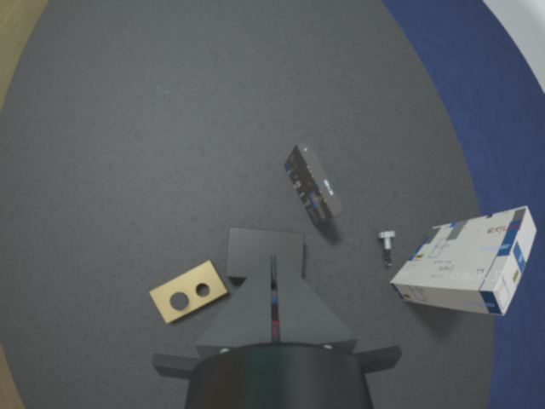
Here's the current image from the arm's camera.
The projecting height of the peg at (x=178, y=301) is 0.007 m.
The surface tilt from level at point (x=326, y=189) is 1°.
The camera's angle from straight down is 15°.
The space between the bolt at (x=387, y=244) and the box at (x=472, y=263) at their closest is 0.019 m.
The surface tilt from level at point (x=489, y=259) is 90°.
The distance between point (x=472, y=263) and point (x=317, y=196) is 0.152 m.
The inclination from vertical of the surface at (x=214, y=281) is 89°.
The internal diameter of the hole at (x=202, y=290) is 0.014 m.
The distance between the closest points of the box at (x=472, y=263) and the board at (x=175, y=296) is 0.177 m.
